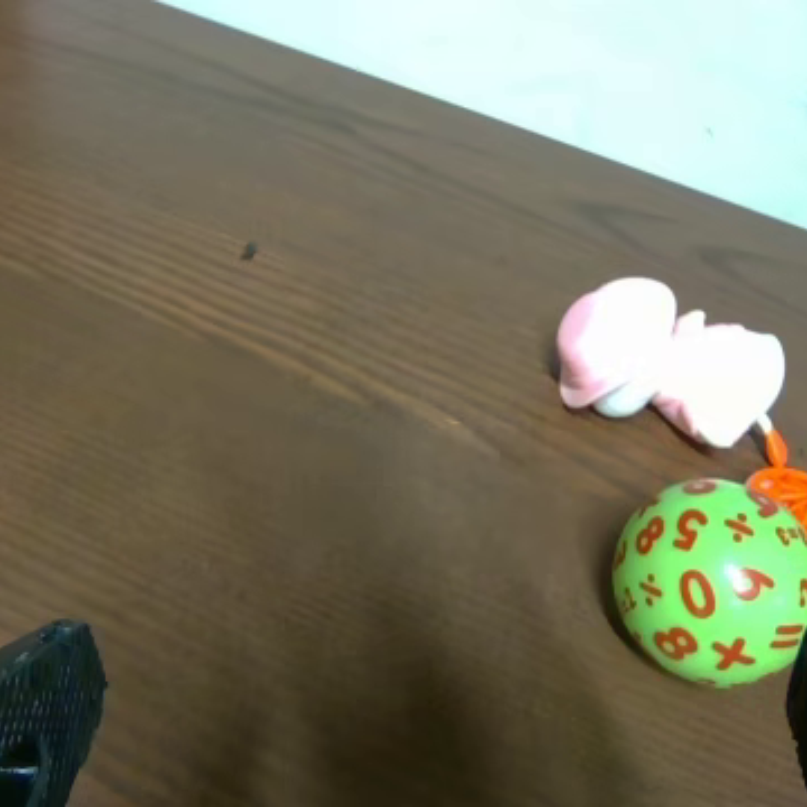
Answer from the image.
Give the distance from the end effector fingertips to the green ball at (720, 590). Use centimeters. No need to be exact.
15
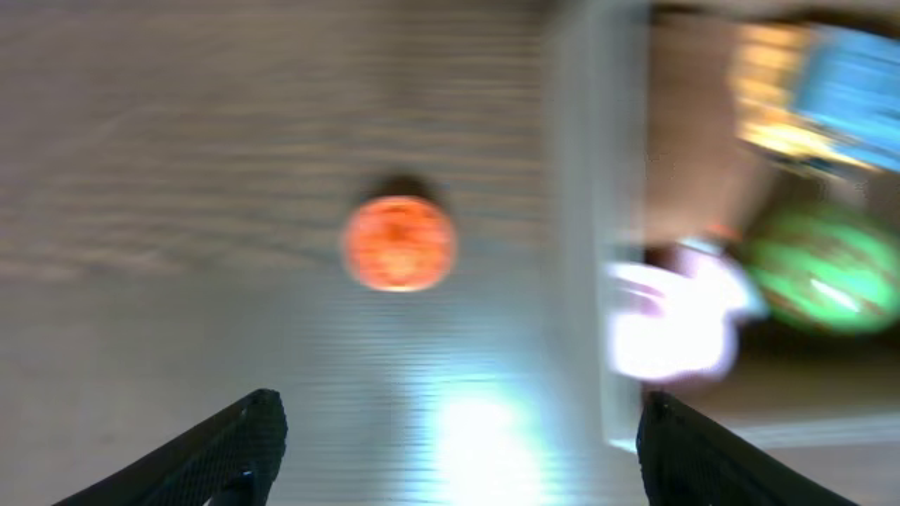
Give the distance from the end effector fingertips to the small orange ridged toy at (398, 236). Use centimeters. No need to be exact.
15
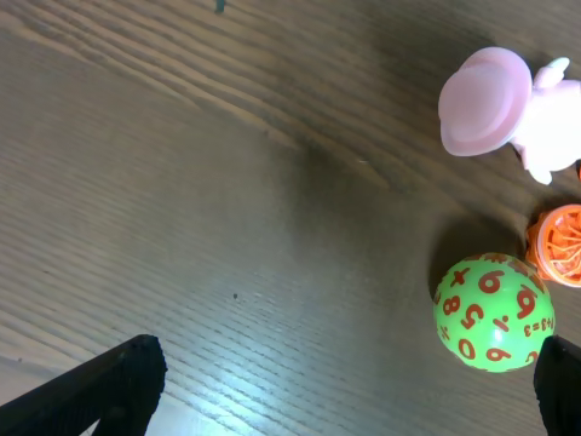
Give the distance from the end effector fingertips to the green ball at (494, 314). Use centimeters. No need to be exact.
13
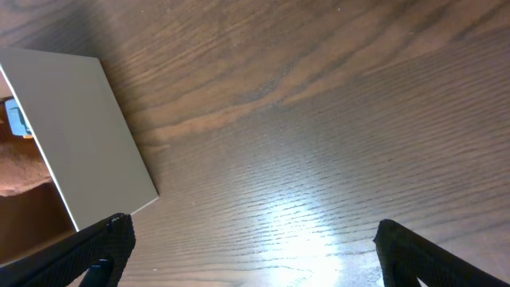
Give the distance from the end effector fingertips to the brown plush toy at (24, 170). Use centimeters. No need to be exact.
34
